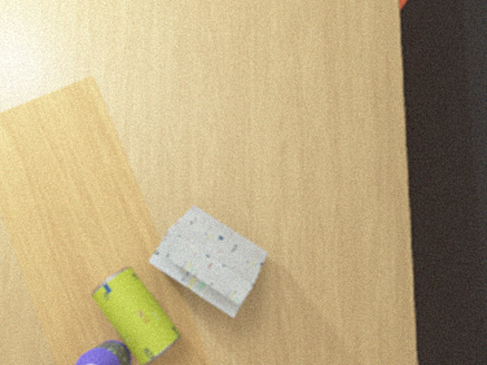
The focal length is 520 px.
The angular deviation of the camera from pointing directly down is 11 degrees.
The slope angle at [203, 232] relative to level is 60 degrees.
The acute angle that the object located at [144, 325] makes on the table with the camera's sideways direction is 52 degrees.
